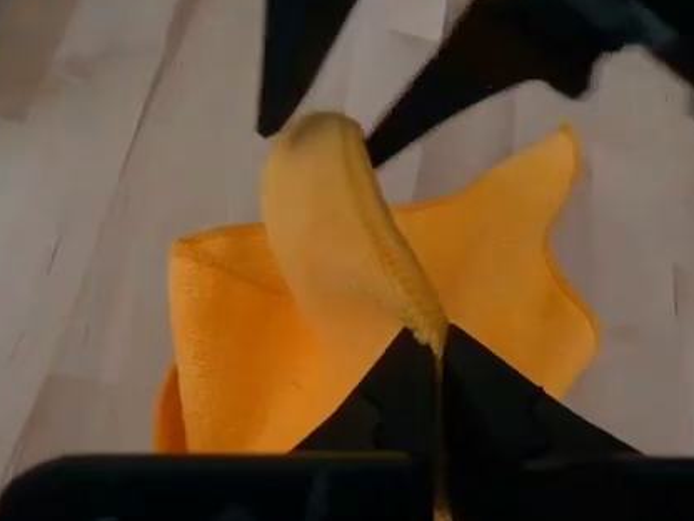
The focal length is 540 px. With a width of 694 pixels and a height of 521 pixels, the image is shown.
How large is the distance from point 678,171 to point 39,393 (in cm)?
32.3

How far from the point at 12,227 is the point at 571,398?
24.4 centimetres

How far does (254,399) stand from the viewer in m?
0.205

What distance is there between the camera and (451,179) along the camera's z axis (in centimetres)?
26.2

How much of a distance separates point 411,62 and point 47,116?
17.2 cm

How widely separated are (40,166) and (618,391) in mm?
269

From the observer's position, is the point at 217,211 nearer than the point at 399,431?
No

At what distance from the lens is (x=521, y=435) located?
6.2 centimetres

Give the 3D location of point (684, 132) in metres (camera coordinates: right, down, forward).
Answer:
(0.196, -0.074, 0.296)

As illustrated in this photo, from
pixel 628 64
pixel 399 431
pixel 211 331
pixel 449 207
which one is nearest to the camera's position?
pixel 399 431

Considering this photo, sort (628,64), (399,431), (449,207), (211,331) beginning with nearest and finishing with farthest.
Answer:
(399,431), (211,331), (449,207), (628,64)

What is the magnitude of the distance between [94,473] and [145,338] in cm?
19.1

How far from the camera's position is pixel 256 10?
0.278m

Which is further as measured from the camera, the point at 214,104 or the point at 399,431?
the point at 214,104

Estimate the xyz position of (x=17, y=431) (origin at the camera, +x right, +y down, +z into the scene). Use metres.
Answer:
(-0.116, 0.061, 0.200)

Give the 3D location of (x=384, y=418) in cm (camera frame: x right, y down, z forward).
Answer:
(0.5, 2.0, 6.7)

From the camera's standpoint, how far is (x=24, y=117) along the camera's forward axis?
240 millimetres

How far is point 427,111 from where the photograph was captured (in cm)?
13.1

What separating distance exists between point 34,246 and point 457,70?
18.4cm

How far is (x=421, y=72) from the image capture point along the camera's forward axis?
0.410 feet

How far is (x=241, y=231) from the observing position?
0.759 ft

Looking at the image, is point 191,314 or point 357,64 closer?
point 191,314

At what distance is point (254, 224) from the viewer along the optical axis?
0.235 metres
